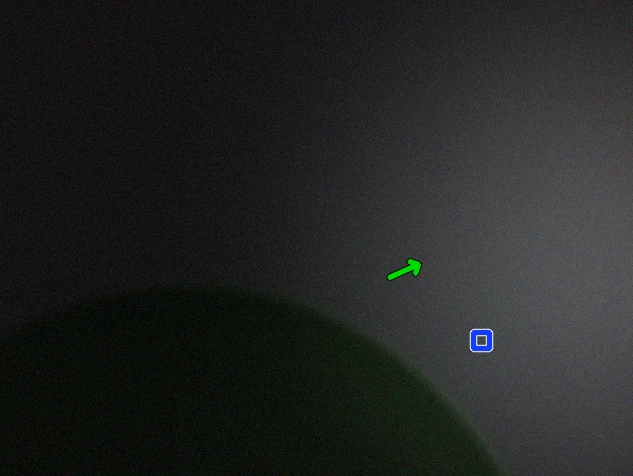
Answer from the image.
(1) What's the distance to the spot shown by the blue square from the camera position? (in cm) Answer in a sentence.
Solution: The z-distance from the camera to the spot shown by the blue square is 53.2 cm.
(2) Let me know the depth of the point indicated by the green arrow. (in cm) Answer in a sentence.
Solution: The point indicated by the green arrow sits 54.7 cm from the camera.
